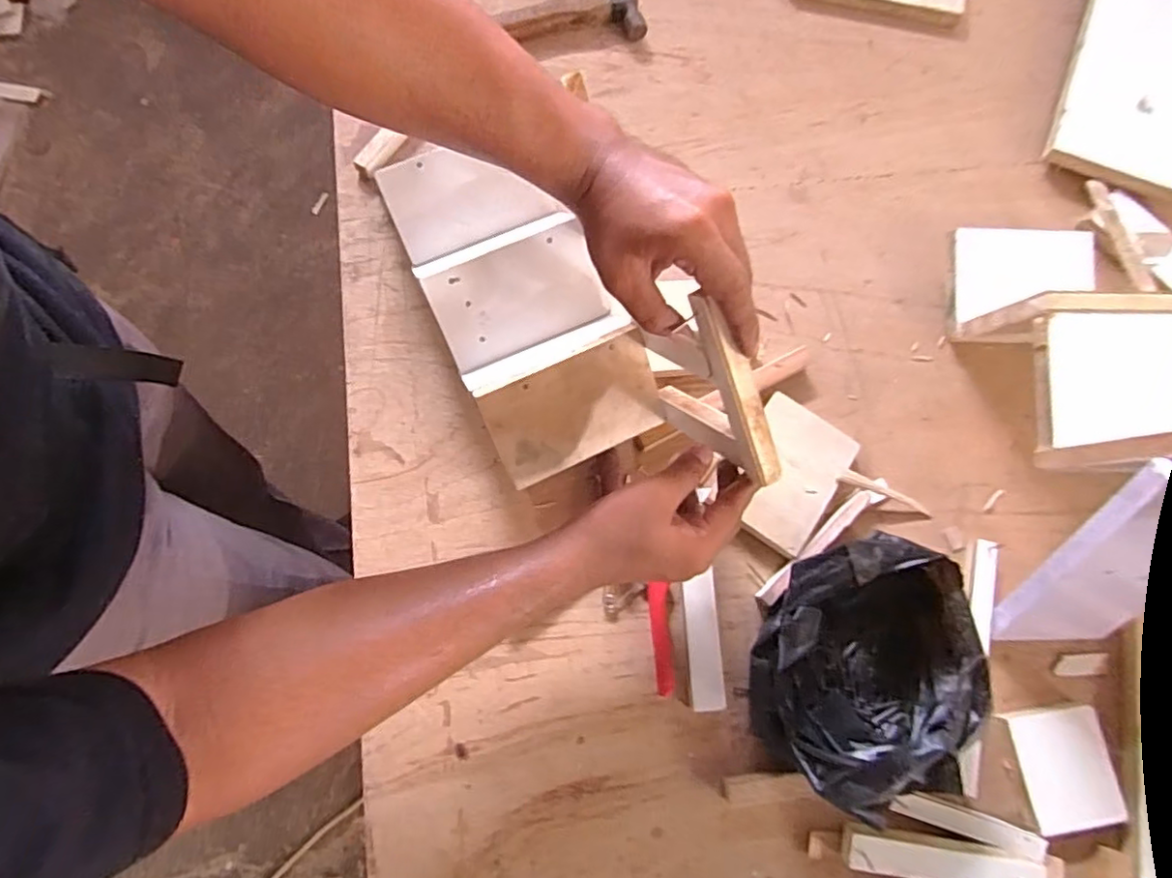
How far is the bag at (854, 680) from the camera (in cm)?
49.5
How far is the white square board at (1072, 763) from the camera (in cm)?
52.0
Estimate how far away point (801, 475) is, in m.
0.570
